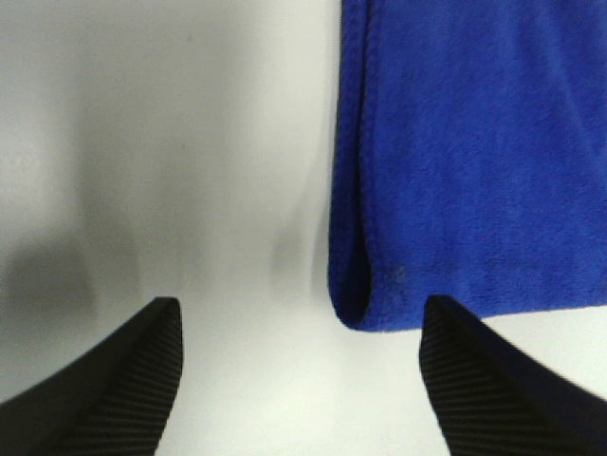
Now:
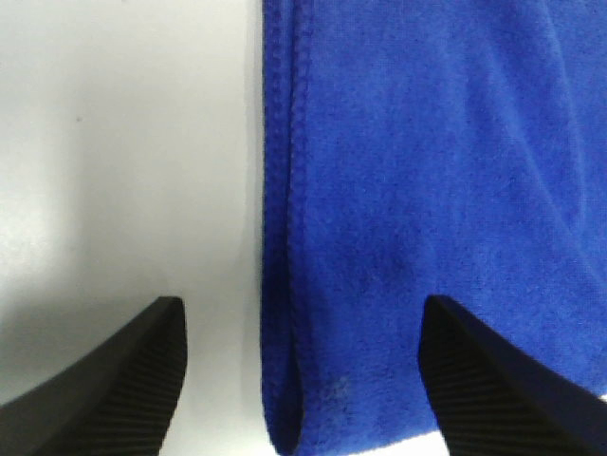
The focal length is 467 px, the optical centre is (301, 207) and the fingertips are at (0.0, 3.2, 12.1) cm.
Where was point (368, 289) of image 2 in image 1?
[421, 199]
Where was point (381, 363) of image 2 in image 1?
[429, 261]
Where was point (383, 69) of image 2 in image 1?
[446, 6]
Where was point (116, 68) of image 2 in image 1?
out of view
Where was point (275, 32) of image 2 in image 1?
out of view
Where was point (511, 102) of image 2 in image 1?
[555, 42]
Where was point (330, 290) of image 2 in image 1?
[391, 197]
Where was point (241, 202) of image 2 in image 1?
[319, 118]
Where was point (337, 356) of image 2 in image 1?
[396, 250]
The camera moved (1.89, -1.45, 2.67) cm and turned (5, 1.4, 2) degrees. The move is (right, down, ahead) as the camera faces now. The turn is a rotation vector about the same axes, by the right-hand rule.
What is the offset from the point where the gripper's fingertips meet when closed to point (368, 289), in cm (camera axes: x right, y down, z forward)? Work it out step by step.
In image 1: (421, 199)
Lens distortion: small
Without the rotation = (421, 199) rotated by (-5, -1.4, -2) degrees = (409, 236)
Parallax in y = 236 - 289 = -53 px
Pixels from centre = 236 - 207 = 29 px
Depth = (focal length * move down - pixels from centre * move ahead) / parallax = (467 * (-1.45) - 29 * 2.67) / (-53) = (-677.15 - 77.43) / (-53) = -754.58 / (-53) = 14.2 cm
Right of the camera = (x - centre x) * depth / focal length = (368 - 301) * 14.2 / 467 = 2.0 cm
Down from the camera = (y - centre y) * depth / focal length = (289 - 207) * 14.2 / 467 = 2.5 cm
From the fingertips = (right, down, depth) - fingertips = (2.0, 2.5, 14.2) - (0.0, 3.2, 12.1) = (2.0, -0.7, 2.1) cm
Is that point where the fingertips would close? no
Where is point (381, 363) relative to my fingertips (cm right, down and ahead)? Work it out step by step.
In image 1: (429, 261)
Lens distortion: small
Without the rotation = (429, 261) rotated by (-5, -1.4, -2) degrees = (421, 298)
Parallax in y = 298 - 363 = -65 px
Pixels from centre = 298 - 207 = 91 px
Depth = (focal length * move down - pixels from centre * move ahead) / parallax = (467 * (-1.45) - 91 * 2.67) / (-65) = (-677.15 - 242.97) / (-65) = -920.12 / (-65) = 14.2 cm
Right of the camera = (x - centre x) * depth / focal length = (381 - 301) * 14.2 / 467 = 2.4 cm
Down from the camera = (y - centre y) * depth / focal length = (363 - 207) * 14.2 / 467 = 4.7 cm
From the fingertips = (right, down, depth) - fingertips = (2.4, 4.7, 14.2) - (0.0, 3.2, 12.1) = (2.4, 1.5, 2.1) cm
Is that point where the fingertips would close? no
